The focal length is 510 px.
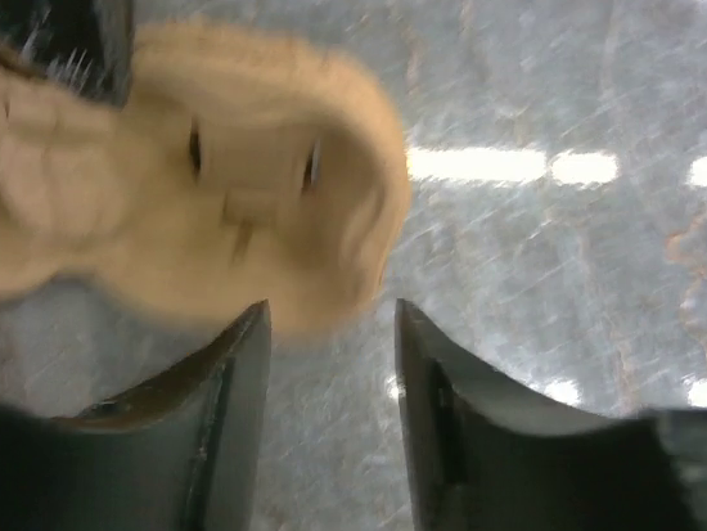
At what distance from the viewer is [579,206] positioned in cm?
24.0

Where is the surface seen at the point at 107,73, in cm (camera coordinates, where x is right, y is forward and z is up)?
(-5.7, 11.4, 4.5)

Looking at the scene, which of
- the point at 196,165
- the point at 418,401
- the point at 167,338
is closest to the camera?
the point at 418,401

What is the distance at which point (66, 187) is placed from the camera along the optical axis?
0.145 metres

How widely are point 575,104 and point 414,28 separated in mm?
84

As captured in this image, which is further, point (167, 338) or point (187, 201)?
point (167, 338)

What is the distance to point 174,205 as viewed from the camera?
172mm

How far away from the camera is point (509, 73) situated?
0.236m

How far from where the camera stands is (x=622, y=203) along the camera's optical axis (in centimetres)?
24.1

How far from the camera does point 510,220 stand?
0.779 feet

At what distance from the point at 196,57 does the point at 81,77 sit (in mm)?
27

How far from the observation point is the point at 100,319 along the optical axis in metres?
0.226

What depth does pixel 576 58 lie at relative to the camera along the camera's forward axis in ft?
0.782

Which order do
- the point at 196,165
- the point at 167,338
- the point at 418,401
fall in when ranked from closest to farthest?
1. the point at 418,401
2. the point at 196,165
3. the point at 167,338

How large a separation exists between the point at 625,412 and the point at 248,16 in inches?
10.10

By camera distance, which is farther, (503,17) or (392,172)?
(503,17)

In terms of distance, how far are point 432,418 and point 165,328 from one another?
16.0 cm

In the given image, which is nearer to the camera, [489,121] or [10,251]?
[10,251]

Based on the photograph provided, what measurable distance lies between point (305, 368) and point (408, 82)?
5.53 inches

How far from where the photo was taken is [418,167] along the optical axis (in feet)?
0.768

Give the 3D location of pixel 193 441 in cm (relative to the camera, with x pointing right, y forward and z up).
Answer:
(-2.5, 7.8, -2.7)

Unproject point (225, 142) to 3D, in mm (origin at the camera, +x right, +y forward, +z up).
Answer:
(-38, 148, 37)

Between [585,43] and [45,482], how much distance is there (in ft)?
0.883
